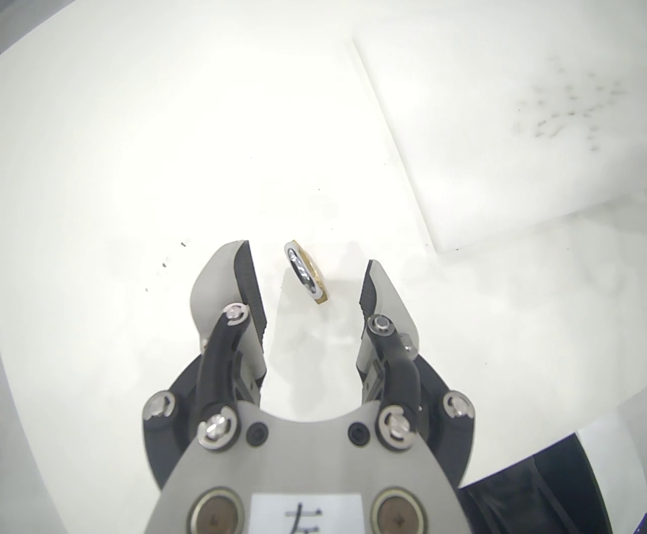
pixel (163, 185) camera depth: 20.7 cm
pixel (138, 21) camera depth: 22.4 cm
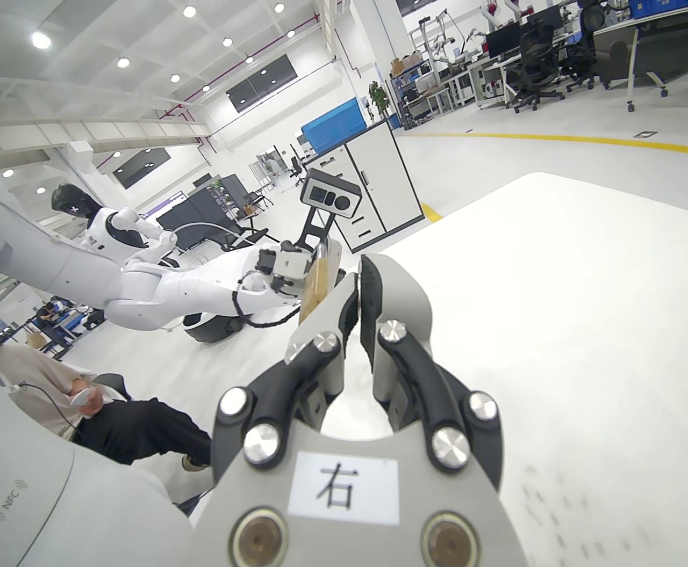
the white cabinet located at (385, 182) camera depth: 206.4 cm
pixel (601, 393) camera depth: 20.6 cm
